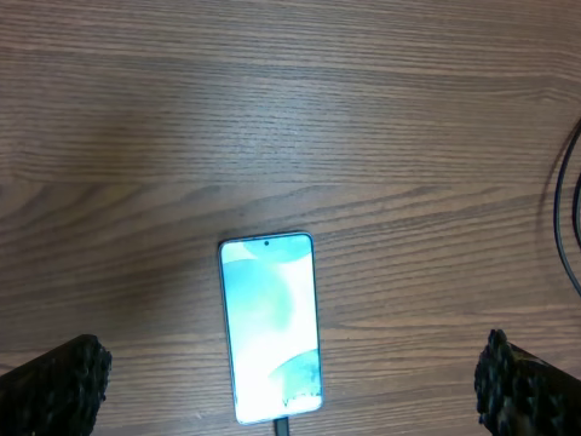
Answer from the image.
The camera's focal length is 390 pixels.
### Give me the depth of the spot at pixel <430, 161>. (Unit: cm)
It's roughly 34cm from the lens.

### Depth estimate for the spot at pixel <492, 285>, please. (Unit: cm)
Approximately 37cm.

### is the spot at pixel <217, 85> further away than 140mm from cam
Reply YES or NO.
YES.

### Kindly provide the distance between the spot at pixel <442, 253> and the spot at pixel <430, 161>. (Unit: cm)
roughly 8cm

